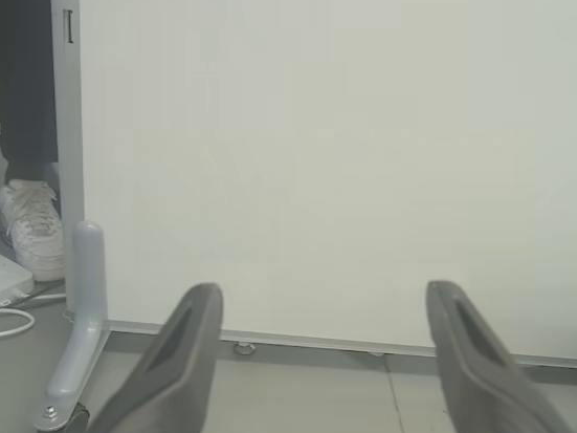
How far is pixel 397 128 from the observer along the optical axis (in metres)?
0.68

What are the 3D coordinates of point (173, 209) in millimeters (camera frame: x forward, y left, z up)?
(722, 156, 9)

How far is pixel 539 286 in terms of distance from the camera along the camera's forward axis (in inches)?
31.65

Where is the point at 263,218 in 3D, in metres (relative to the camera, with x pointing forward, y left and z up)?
(0.733, 0.034, -0.004)

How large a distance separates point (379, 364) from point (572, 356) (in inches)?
14.10

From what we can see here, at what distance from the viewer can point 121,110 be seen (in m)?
0.66

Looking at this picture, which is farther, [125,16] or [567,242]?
[567,242]

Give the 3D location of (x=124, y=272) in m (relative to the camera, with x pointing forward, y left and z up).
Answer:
(0.766, 0.238, -0.083)

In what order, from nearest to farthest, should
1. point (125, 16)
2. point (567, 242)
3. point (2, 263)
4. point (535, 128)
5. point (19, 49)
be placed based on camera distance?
point (125, 16), point (535, 128), point (567, 242), point (19, 49), point (2, 263)

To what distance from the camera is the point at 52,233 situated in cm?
104.4

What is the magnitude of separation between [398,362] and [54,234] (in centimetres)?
71.4

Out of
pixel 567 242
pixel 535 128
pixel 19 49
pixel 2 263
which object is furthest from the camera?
pixel 2 263

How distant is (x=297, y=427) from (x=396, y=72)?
0.53 metres

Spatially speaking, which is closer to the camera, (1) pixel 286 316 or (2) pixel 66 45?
(2) pixel 66 45

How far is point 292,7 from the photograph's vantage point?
613mm

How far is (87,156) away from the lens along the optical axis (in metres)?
0.69

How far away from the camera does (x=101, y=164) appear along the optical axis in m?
0.69

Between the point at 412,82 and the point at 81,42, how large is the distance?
0.40m

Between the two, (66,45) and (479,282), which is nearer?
(66,45)

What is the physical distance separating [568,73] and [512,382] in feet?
2.30

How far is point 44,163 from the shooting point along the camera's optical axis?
1033 millimetres

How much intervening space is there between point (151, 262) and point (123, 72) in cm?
26.6

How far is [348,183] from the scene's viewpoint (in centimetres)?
71.2
